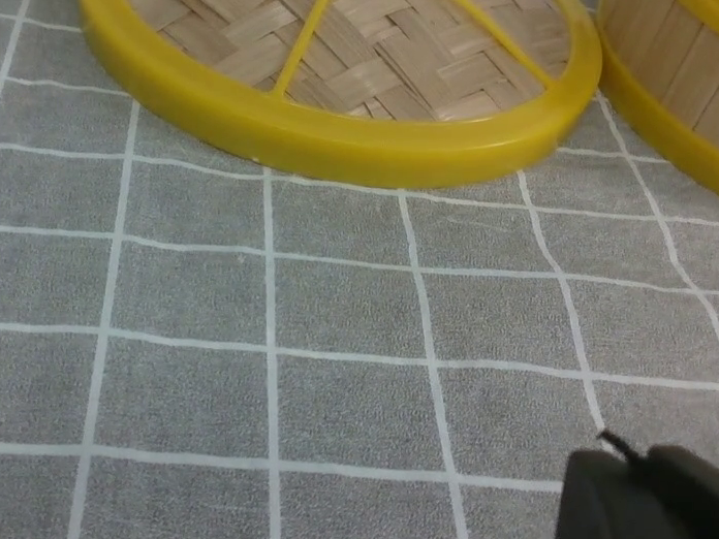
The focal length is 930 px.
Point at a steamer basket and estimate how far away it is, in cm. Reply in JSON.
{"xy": [348, 36], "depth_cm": 33.3}
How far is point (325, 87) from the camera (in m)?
0.321
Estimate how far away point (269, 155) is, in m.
0.315
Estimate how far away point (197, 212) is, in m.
0.297
